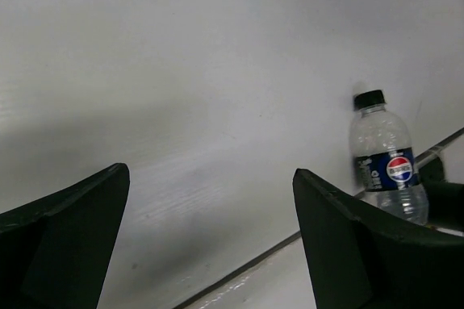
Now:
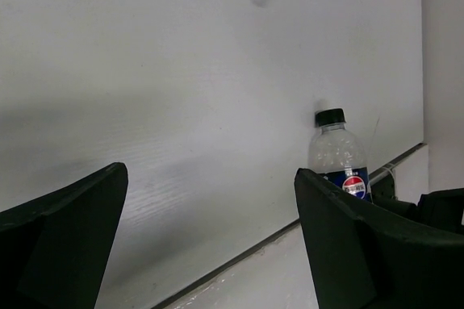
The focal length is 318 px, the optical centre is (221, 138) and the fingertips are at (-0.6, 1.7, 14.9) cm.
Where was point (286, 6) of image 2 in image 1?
out of view
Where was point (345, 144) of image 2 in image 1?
[387, 125]
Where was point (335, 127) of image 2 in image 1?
[375, 108]
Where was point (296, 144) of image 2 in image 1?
[335, 129]
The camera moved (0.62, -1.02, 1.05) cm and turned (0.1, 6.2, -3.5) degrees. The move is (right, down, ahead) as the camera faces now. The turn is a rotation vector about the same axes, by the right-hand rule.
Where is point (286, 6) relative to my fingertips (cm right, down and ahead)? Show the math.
Same point in image 1: out of view, so can't triangulate
Depth ≈ 33.4 cm
Right of the camera = (x - centre x) · depth / focal length = (286 - 221) · 33.4 / 318 = 6.8 cm
Down from the camera = (y - centre y) · depth / focal length = (6 - 138) · 33.4 / 318 = -13.9 cm
From the fingertips = (right, down, depth) - fingertips = (6.8, -13.9, 33.4) - (-0.6, 1.7, 14.9) = (7.4, -15.6, 18.5) cm
Between the fingers? no
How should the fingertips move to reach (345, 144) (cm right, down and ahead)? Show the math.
Same point in image 1: (387, 125)
Lens distortion: small
Corrected for the turn = (387, 125) rotated by (-0.1, -6.2, 3.5) degrees = (346, 135)
Disparity in y = 135 - 144 = -9 px, too small to triangulate
Depth ≈ 35.5 cm
Right of the camera = (x - centre x) · depth / focal length = (345 - 221) · 35.5 / 318 = 13.8 cm
Down from the camera = (y - centre y) · depth / focal length = (144 - 138) · 35.5 / 318 = 0.7 cm
From the fingertips = (right, down, depth) - fingertips = (13.8, 0.7, 35.5) - (-0.6, 1.7, 14.9) = (14.4, -1.0, 20.6) cm
Between the fingers? no
